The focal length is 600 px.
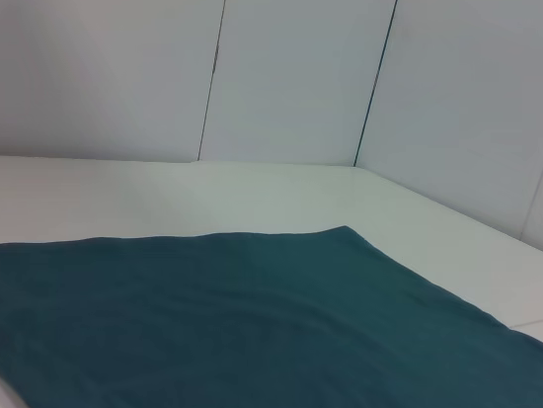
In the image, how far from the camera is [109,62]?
0.898 metres

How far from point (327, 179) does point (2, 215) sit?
60.2 centimetres

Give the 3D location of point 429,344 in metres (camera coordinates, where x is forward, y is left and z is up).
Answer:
(0.569, -0.148, -0.131)

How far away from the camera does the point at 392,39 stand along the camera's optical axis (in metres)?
1.175

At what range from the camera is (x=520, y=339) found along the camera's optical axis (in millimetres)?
615

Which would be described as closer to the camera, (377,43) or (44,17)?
(44,17)

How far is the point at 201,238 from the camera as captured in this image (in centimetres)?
70.1

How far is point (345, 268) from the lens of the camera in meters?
0.705

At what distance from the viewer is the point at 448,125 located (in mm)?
1089

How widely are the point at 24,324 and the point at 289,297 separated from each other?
24.9cm

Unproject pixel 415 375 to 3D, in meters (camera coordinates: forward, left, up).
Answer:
(0.511, -0.120, -0.144)

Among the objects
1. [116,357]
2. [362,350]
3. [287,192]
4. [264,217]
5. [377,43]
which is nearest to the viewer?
[116,357]

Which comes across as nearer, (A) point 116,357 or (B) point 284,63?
(A) point 116,357

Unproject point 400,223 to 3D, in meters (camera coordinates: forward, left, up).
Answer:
(0.933, -0.199, -0.030)

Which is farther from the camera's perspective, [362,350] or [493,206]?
[493,206]

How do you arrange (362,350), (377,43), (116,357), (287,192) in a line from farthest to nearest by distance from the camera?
1. (377,43)
2. (287,192)
3. (362,350)
4. (116,357)

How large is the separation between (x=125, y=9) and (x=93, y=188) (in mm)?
278

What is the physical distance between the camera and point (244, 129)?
1070 millimetres

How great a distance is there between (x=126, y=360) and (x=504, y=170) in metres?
0.768

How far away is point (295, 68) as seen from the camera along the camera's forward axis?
1.083m

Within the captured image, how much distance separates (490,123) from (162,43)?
55.8 centimetres

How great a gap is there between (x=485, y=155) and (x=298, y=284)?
0.547 m

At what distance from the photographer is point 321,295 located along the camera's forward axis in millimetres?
621
